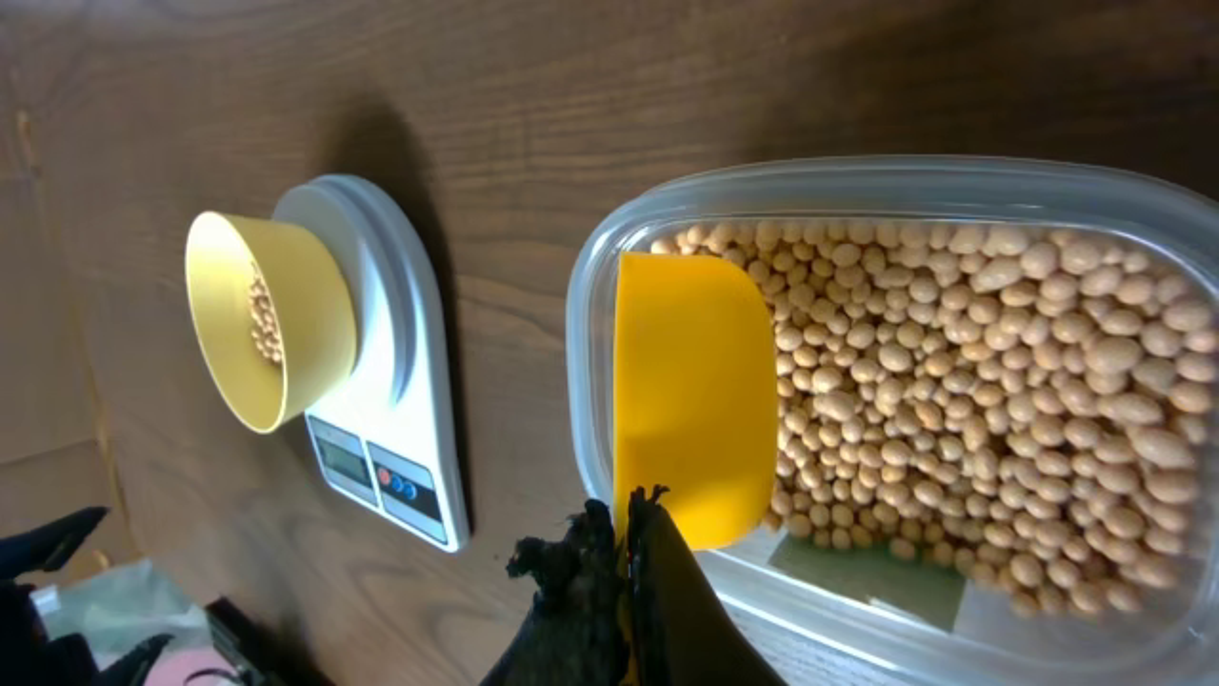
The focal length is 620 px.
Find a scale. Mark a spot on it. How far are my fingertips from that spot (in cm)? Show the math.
Where the fingertips would meet: at (602, 566), depth: about 9.5 cm
Scale: at (378, 422), depth: about 37.2 cm
Ahead = object depth - fingertip depth = 37.2 - 9.5 = 27.7 cm
Right of the fingertips: about -13.5 cm
Down from the fingertips: about 1.5 cm
Total distance = sqrt(ahead^2 + right^2 + down^2) = sqrt(27.7^2 + (-13.5)^2 + 1.5^2) = 30.9 cm
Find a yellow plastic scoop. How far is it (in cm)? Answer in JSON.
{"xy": [696, 422], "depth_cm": 11.4}
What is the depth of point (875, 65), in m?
0.188
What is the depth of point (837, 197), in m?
0.142
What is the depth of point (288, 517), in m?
0.553
